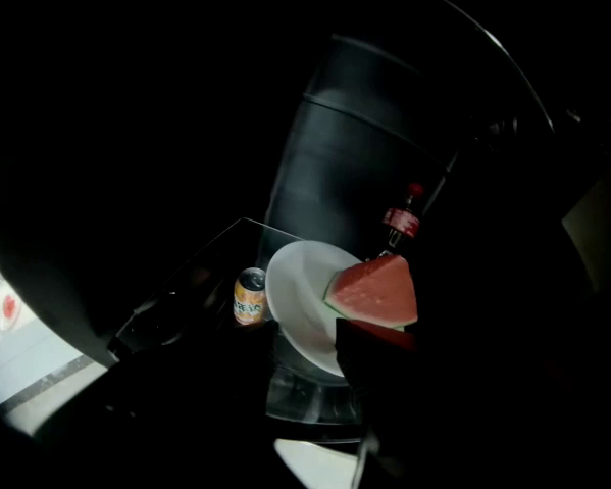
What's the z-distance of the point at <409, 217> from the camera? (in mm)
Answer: 202
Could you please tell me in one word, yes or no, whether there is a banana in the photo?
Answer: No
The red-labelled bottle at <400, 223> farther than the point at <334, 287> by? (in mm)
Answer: 73
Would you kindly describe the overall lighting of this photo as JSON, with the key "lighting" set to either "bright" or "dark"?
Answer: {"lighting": "dark"}
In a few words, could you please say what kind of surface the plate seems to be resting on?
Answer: A dark, glossy surface
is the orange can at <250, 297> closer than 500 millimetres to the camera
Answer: Yes.
